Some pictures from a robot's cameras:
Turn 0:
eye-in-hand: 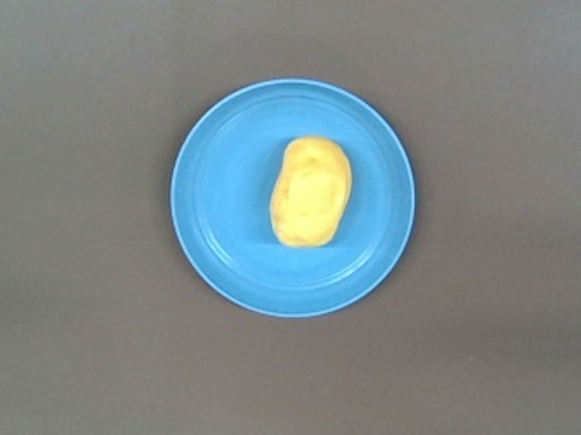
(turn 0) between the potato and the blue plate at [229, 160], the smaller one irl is the potato.
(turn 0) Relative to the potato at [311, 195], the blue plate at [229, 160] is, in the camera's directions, 68mm to the left, 32mm up and 40mm forward.
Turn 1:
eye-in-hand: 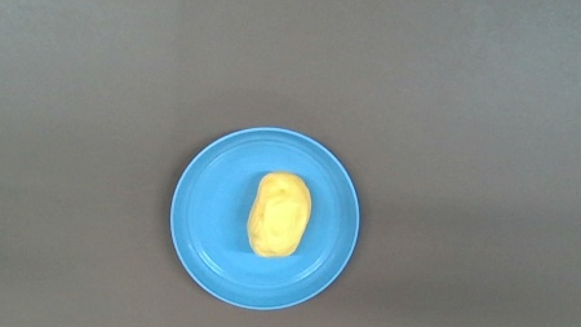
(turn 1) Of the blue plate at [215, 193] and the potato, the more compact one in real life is the potato.
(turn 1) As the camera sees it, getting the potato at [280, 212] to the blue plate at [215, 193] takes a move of 68mm to the left, 23mm up and 42mm forward.
